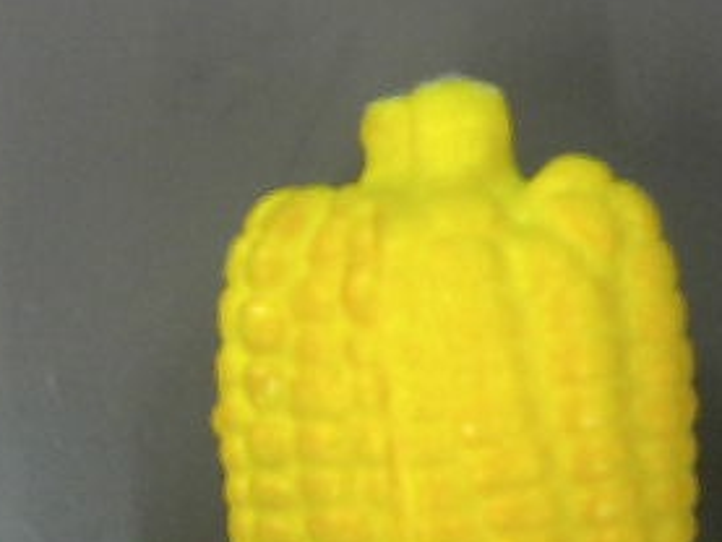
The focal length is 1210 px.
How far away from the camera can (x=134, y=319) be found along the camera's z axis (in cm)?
15.5

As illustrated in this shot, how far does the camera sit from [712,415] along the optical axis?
158 millimetres

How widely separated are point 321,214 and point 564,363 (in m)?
0.028

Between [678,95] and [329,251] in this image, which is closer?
[329,251]

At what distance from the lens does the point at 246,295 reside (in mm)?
120

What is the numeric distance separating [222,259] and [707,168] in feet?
0.207

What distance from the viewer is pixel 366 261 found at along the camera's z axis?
0.375 feet

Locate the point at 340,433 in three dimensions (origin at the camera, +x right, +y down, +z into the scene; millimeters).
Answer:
(-2, 15, 112)

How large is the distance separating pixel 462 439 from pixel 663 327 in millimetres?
23

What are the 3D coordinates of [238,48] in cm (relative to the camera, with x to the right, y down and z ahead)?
(-1.5, -2.8, 15.6)

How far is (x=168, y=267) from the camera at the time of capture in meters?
0.155

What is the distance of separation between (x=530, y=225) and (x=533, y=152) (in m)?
0.043

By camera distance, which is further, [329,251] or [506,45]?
[506,45]

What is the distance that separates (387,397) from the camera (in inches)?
4.38

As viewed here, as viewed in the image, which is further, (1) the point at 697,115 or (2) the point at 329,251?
(1) the point at 697,115

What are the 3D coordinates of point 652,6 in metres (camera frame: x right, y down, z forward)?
(0.037, -0.033, 0.158)

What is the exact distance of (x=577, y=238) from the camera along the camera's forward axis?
0.379 ft

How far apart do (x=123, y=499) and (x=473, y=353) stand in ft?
0.208

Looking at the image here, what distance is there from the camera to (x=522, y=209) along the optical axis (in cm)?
11.8

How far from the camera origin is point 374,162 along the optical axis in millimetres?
126

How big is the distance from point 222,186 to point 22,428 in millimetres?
40
